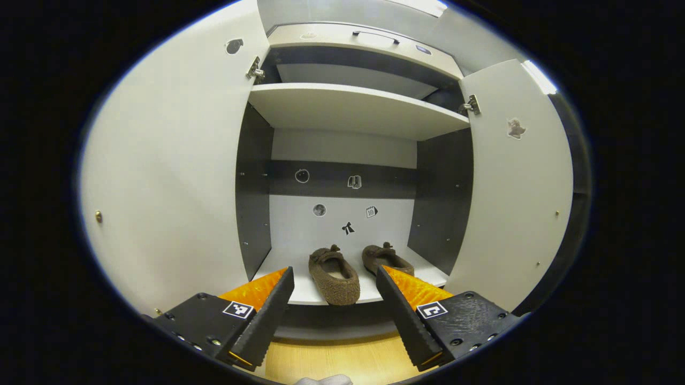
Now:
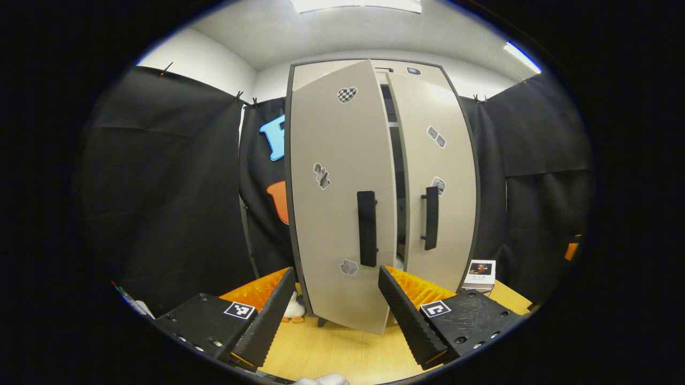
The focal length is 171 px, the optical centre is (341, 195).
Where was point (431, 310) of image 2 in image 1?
on the gripper
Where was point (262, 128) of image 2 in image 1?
hidden
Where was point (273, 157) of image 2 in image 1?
hidden
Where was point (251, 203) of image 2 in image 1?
hidden
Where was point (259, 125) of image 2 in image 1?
hidden
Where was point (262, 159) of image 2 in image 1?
hidden
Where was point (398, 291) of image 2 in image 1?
on the gripper
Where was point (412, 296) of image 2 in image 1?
on the gripper
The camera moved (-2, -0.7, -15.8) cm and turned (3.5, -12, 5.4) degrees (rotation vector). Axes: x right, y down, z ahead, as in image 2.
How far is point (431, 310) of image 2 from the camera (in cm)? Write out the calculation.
Match in image 1: it moves with the camera, so can't triangulate
Depth by eye ≈ 6.4 cm
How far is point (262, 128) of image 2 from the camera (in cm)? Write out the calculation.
Match in image 1: hidden, so can't triangulate
Depth by eye ≈ 97.1 cm
